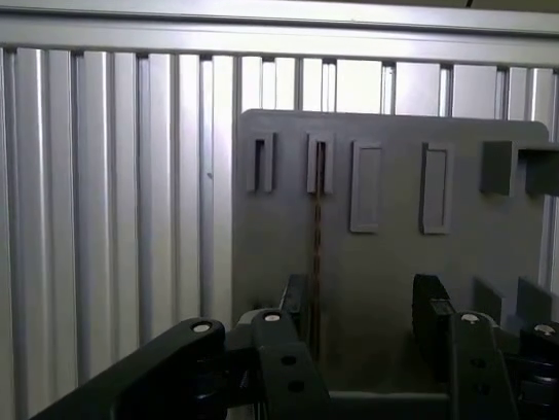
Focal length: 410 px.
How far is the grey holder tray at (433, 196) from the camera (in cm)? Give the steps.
Actual span ≈ 20.6 cm
Edges: (234, 247), (538, 260)
Apparent span = √((538 − 234)² + (260 − 247)²) = 304 px
Distance = focal length × actual span / apparent span = 410 × 20.6 / 304 = 27.8 cm
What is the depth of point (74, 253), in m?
0.261
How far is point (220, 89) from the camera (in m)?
0.260
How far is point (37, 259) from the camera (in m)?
0.259
